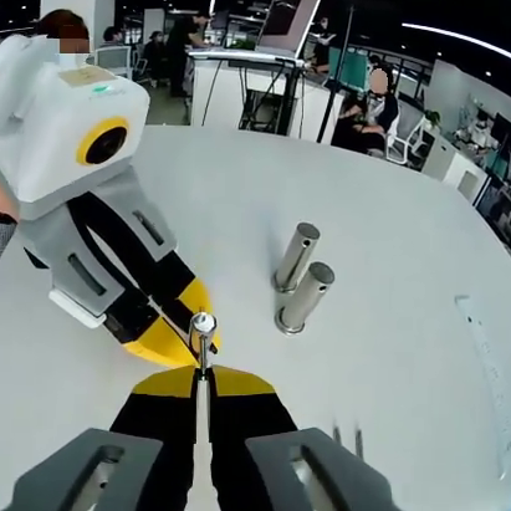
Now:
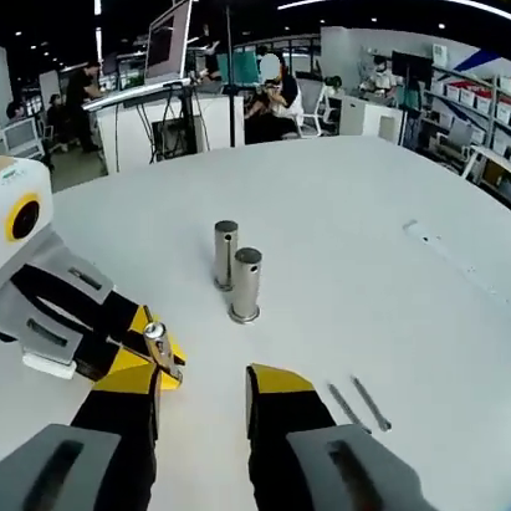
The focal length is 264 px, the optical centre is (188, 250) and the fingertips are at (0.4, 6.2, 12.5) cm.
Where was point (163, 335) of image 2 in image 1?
[212, 330]
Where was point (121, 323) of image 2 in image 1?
[170, 289]
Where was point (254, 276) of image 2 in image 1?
[318, 295]
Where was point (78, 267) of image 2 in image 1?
[145, 213]
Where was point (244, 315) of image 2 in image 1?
[289, 325]
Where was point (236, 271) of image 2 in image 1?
[304, 281]
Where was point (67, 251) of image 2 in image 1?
[139, 192]
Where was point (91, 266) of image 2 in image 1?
[159, 216]
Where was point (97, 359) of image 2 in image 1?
[130, 320]
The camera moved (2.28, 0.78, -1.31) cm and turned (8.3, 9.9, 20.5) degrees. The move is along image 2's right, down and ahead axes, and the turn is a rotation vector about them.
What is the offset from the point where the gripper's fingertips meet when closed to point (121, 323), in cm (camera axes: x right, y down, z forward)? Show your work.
In image 1: (170, 289)
Lens distortion: too large to triangulate
Depth by eye: about 16.2 cm
Right of the camera: about -4.4 cm
Down from the camera: about 4.7 cm
Offset = (right, down, depth) - fingertips = (-4.4, 4.7, 16.2) - (0.4, 6.2, 12.5) = (-4.8, -1.5, 3.7) cm
Would closing now pinch that exact spot? no
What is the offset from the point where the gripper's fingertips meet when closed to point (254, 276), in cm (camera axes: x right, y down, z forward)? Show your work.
In image 1: (318, 295)
Lens distortion: too large to triangulate
Depth by eye: about 18.5 cm
Right of the camera = (x - centre x) * depth / focal length = (254 - 188) * 18.5 / 264 = 4.6 cm
Down from the camera = (y - centre y) * depth / focal length = (276 - 250) * 18.5 / 264 = 1.8 cm
Offset = (right, down, depth) - fingertips = (4.6, 1.8, 18.5) - (0.4, 6.2, 12.5) = (4.2, -4.4, 6.0) cm
Would closing now pinch that exact spot? no
